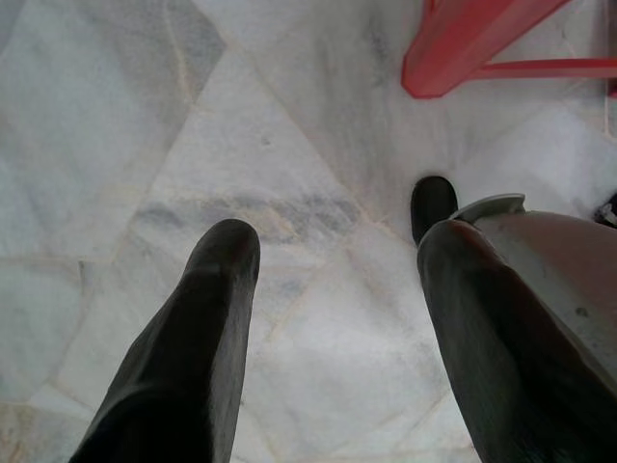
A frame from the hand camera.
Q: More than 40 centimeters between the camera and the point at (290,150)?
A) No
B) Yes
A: B
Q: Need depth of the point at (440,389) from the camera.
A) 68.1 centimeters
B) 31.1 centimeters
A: A
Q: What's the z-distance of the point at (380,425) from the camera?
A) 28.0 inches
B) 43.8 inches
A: A
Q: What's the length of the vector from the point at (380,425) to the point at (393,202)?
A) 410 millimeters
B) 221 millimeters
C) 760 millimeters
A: A
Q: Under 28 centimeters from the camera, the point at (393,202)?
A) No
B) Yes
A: A
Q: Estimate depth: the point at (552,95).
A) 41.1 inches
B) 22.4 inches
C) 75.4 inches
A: B
